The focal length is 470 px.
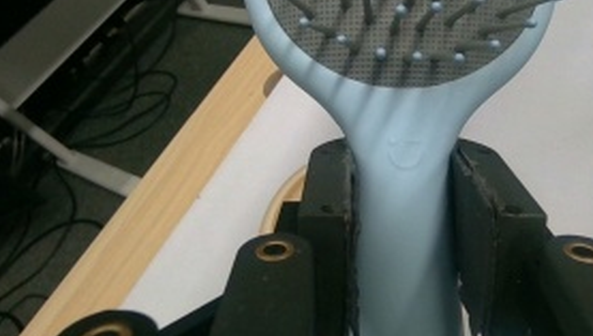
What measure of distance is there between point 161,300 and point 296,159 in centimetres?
14.8

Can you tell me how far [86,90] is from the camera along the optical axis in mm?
1895

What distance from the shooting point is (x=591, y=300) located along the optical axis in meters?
0.055

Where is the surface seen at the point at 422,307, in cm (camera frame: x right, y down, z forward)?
(2.4, 2.6, 8.5)

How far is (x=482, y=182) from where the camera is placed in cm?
7.6

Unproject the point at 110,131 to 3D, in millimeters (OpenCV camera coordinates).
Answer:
(-632, -127, 1692)

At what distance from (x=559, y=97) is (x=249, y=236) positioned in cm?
25.9

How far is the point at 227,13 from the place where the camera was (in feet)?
5.905

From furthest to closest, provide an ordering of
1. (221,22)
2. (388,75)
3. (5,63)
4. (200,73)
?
1. (221,22)
2. (200,73)
3. (5,63)
4. (388,75)

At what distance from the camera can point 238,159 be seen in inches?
16.44

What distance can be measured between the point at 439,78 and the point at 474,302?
0.040 metres

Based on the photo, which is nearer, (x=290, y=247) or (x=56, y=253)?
(x=290, y=247)

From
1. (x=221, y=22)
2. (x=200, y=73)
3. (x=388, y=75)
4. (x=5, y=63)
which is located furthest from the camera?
(x=221, y=22)

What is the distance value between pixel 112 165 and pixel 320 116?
128.7cm

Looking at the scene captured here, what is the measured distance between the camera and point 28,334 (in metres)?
0.430

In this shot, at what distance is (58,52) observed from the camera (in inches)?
61.85

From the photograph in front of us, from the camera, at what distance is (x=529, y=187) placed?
0.299 m

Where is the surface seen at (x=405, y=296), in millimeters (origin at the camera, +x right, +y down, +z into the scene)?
(20, 24, 86)

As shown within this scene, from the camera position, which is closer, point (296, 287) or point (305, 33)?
point (296, 287)

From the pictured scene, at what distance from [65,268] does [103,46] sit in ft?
3.311

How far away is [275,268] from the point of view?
0.223ft

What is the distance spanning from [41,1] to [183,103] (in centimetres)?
51.9

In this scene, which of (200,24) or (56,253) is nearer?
(56,253)
